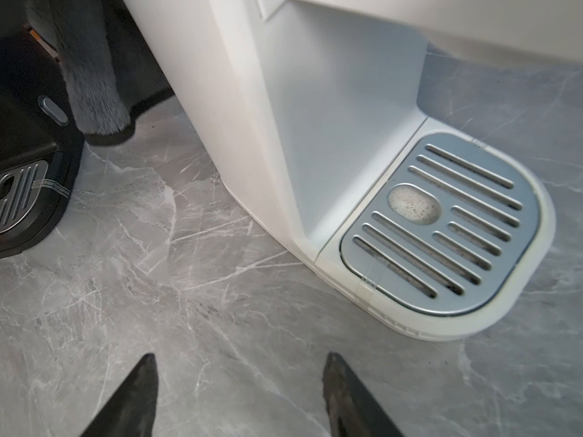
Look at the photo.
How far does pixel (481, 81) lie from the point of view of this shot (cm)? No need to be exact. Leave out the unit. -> 25
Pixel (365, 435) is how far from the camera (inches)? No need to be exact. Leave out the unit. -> 3
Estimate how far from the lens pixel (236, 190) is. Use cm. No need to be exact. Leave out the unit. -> 21
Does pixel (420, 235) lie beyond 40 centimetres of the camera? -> no
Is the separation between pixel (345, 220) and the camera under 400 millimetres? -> yes
